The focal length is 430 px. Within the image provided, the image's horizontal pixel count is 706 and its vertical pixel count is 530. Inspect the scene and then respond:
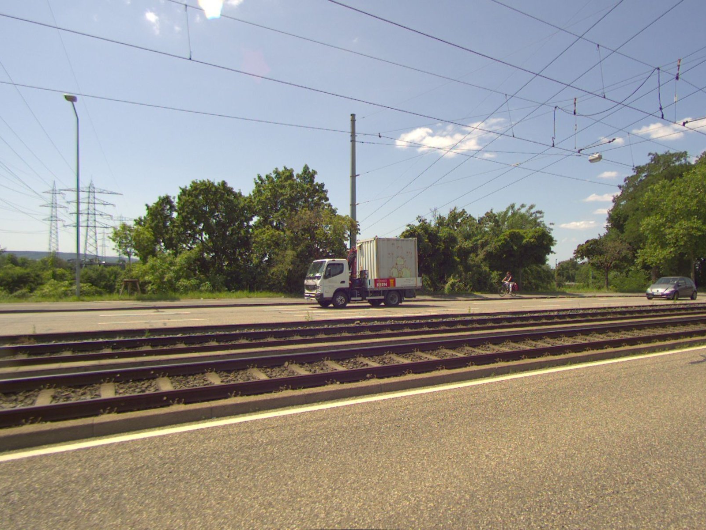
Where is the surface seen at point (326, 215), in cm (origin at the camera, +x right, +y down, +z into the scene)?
(-156, -282, 2596)

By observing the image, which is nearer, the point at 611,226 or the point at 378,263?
the point at 378,263

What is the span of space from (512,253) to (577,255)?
11.9 meters

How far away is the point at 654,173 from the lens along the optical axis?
5350 centimetres

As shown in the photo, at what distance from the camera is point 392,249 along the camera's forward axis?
2106 centimetres

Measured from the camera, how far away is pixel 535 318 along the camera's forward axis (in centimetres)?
1305

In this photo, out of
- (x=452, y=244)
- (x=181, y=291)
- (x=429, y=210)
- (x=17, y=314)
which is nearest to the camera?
(x=17, y=314)

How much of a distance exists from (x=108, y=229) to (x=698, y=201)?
5294 centimetres

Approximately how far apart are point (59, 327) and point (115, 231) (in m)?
12.7

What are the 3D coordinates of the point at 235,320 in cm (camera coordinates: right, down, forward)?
(-326, 148, 1206)

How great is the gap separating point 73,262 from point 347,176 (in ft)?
52.9

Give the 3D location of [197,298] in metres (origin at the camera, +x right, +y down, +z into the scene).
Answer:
(-7.61, 1.58, 21.29)

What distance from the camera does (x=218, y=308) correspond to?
17257 mm

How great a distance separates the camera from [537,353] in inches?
280

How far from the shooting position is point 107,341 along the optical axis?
8691mm

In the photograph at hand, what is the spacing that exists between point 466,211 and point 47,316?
35.8m

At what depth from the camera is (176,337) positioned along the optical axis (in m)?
9.33

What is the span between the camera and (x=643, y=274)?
5820 cm

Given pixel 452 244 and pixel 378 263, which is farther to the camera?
pixel 452 244

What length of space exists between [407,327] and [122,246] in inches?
660

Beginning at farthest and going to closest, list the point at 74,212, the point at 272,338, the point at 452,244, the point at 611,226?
the point at 611,226
the point at 452,244
the point at 74,212
the point at 272,338

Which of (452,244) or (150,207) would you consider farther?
(452,244)

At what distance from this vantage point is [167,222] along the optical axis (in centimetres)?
2901
